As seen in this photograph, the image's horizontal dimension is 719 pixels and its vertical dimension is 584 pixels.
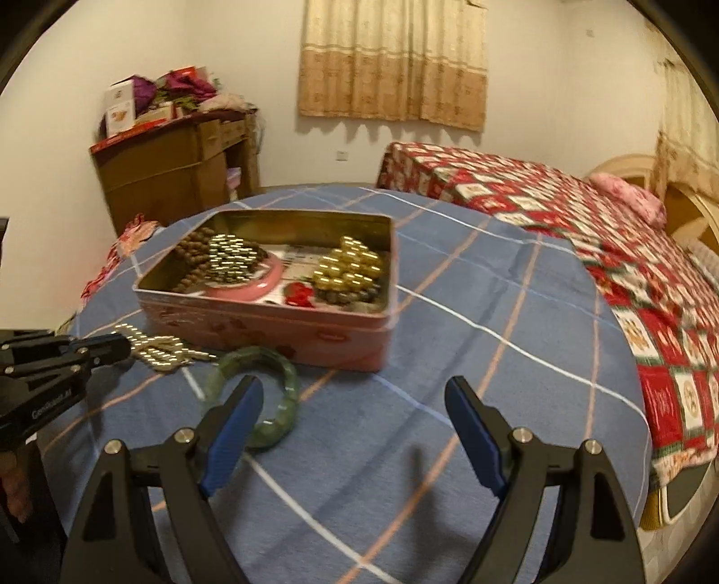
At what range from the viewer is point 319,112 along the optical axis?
1.675 metres

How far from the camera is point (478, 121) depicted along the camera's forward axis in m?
1.730

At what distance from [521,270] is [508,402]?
0.583ft

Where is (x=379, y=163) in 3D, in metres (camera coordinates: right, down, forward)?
(0.236, -1.188, 2.060)

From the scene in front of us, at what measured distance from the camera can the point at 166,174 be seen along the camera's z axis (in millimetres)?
874

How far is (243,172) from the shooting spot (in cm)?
163.4

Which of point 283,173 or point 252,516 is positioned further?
point 283,173

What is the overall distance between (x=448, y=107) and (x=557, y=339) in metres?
2.250

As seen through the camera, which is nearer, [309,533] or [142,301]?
[309,533]

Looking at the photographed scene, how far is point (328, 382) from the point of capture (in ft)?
0.556

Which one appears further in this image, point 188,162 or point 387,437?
point 188,162

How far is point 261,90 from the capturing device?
1525mm

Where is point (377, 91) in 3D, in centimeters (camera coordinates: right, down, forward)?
(19.4, -159.3, 158.2)

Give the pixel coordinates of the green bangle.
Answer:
(265,395)

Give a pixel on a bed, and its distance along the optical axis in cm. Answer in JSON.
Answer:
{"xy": [562, 211], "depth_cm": 47.3}

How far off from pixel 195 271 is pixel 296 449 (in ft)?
0.575

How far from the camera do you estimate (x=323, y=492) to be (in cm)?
11.5

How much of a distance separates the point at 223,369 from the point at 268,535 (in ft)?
0.340

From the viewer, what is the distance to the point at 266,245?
0.973 ft
